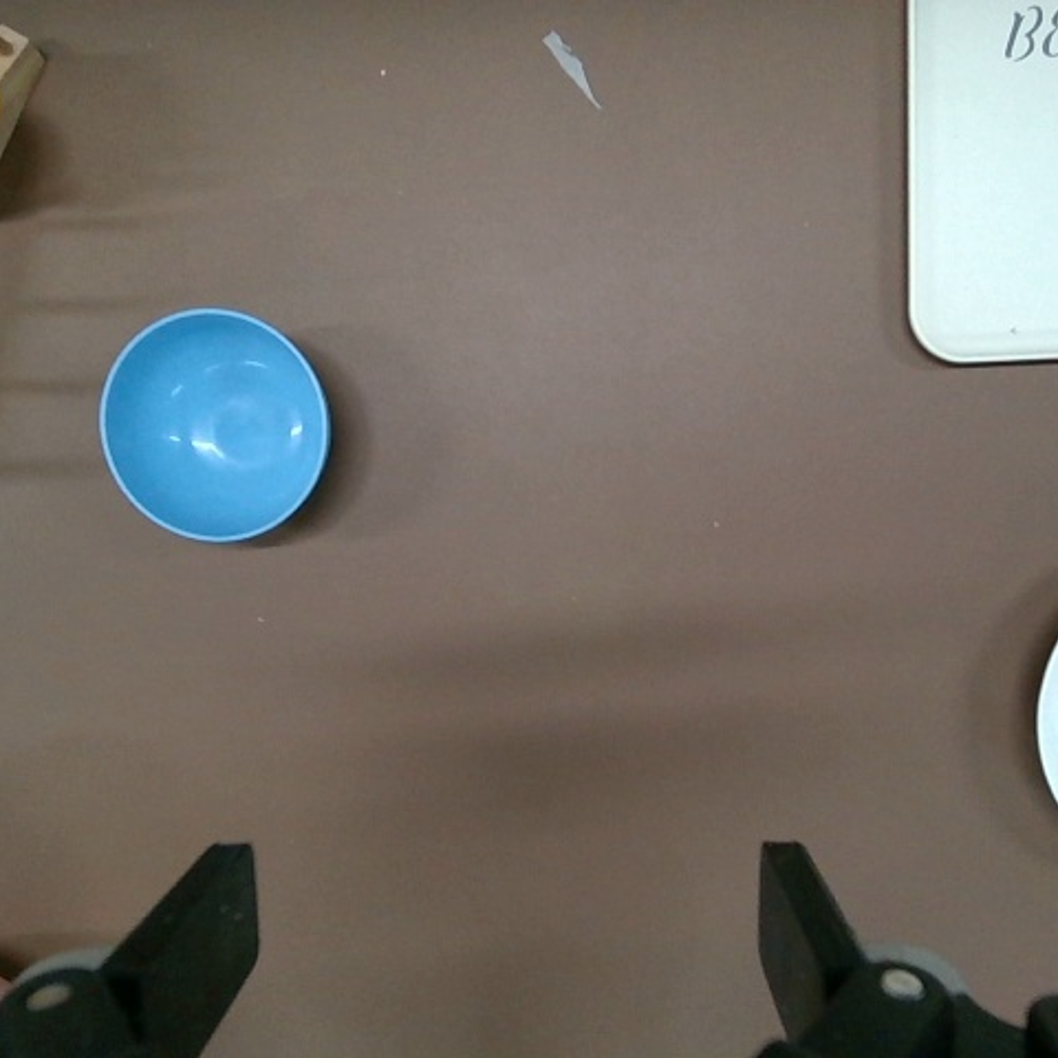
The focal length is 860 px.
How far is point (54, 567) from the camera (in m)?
0.561
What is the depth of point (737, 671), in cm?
55.3
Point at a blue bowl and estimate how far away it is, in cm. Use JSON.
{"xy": [217, 430], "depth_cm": 53.6}
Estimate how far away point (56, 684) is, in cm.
56.9
